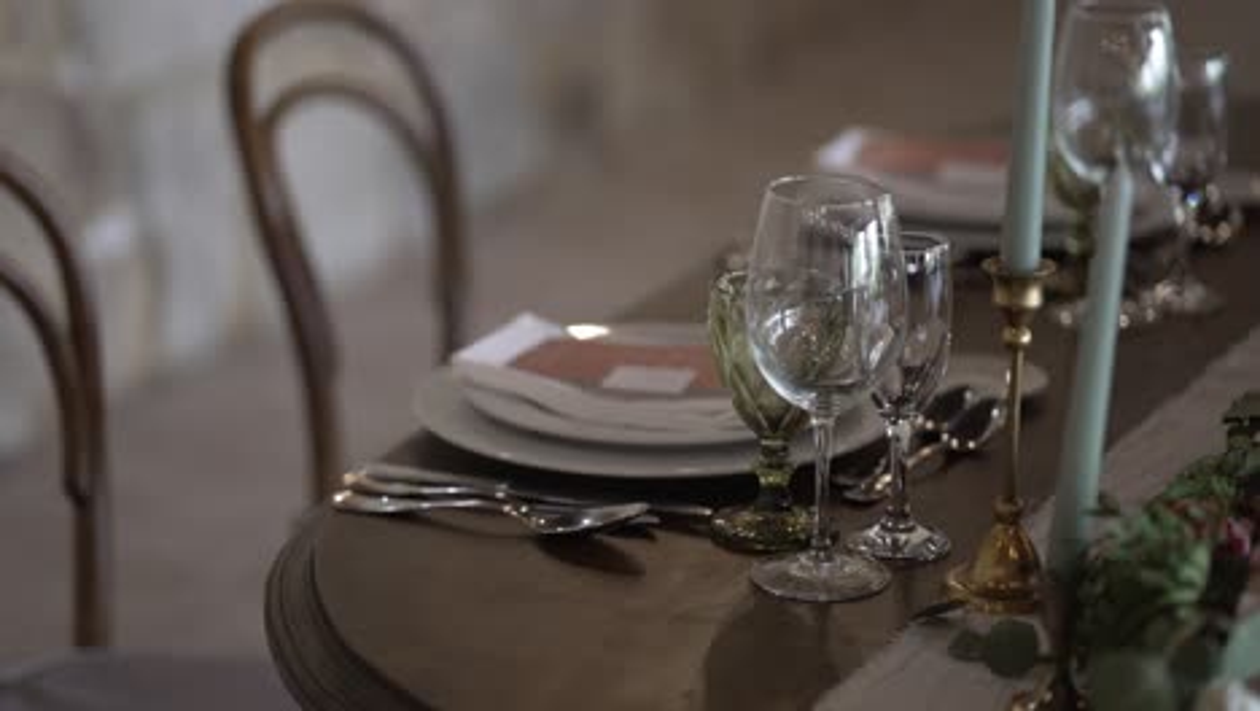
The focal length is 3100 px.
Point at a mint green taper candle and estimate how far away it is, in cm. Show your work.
Position in the image: (1094, 378)
Edges: (1062, 577), (1121, 162)
Size in pixels = sqrt((1121 - 1062)^2 + (577 - 162)^2) = 419 px
True size: about 18.6 cm
Distance = focal length * true size / size in pixels = 3100 * 18.6 / 419 = 137.6 cm
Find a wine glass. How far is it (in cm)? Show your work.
Position in the image: (822, 343)
Edges: (822, 601), (827, 176)
Size in pixels = sqrt((827 - 822)^2 + (601 - 176)^2) = 425 px
True size: about 21.4 cm
Distance = focal length * true size / size in pixels = 3100 * 21.4 / 425 = 156.1 cm
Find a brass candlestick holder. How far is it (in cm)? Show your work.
Position in the image: (1008, 537)
Edges: (1000, 612), (1019, 276)
Size in pixels = sqrt((1019 - 1000)^2 + (612 - 276)^2) = 337 px
True size: about 17.0 cm
Distance = focal length * true size / size in pixels = 3100 * 17.0 / 337 = 156.4 cm
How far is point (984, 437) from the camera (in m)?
1.793
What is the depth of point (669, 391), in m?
1.833
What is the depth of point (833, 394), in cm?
157.6
